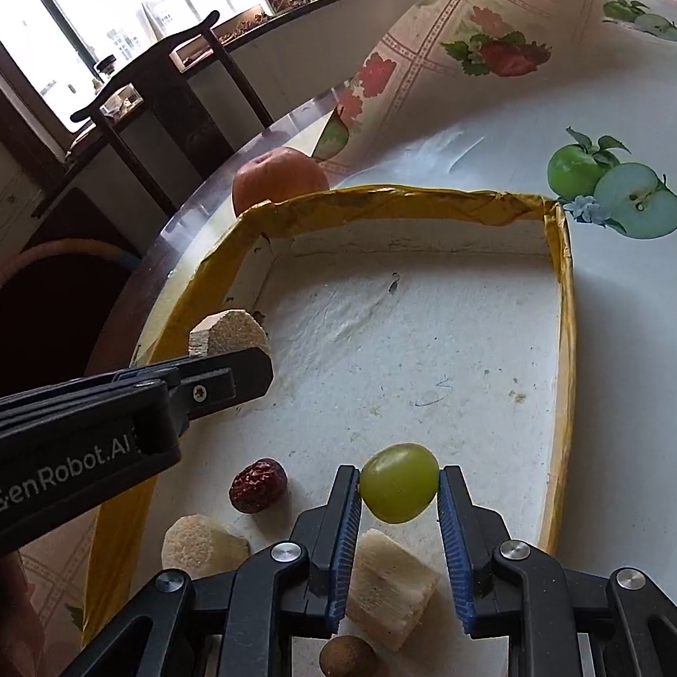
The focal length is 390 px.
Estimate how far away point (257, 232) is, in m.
0.22
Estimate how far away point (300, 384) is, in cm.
19.8
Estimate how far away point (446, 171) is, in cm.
24.0
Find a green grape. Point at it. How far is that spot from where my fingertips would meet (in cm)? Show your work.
Where the fingertips would meet: pixel (399, 484), depth ≈ 12.9 cm
Green grape: pixel (398, 488), depth ≈ 11.5 cm
Forward = object depth − fingertip depth = 11.5 − 12.9 = -1.4 cm
Right of the fingertips ≈ -0.1 cm
Down from the fingertips ≈ -0.3 cm
Straight-line distance = √(forward² + right² + down²) = √((-1.4)² + (-0.1)² + (-0.3)²) = 1.4 cm
